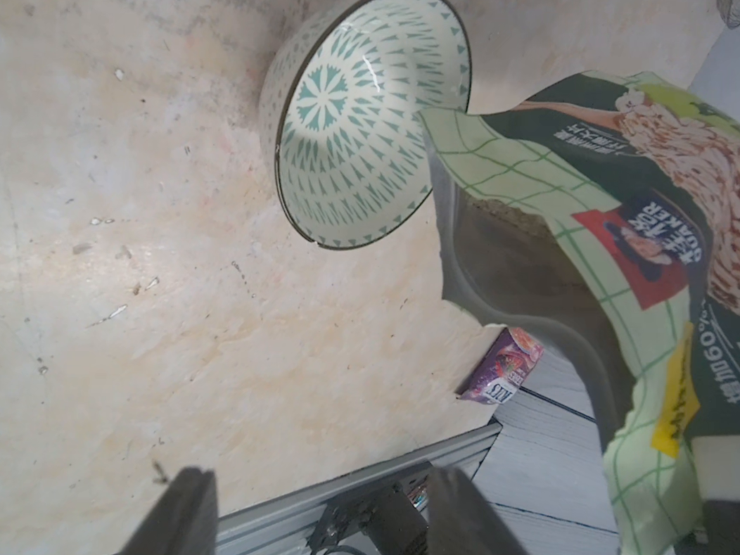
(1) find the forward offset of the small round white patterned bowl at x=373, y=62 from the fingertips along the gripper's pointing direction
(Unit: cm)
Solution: 19.6 cm.
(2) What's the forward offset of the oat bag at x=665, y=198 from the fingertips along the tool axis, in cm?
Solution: 9.4 cm.
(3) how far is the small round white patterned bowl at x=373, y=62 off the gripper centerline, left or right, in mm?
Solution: 36 mm right.
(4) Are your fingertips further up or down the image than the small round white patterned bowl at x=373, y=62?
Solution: Down.
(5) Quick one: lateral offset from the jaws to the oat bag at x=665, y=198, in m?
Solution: 0.131 m right.
